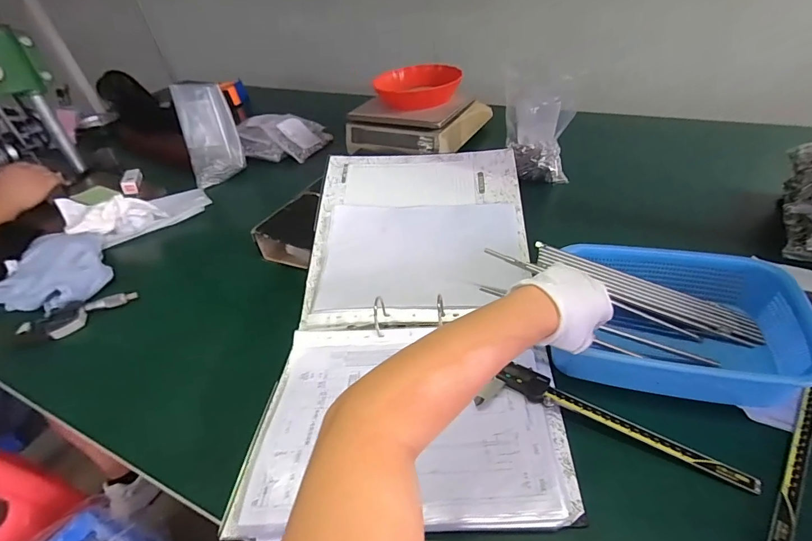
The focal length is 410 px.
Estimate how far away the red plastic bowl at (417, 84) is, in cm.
103.1
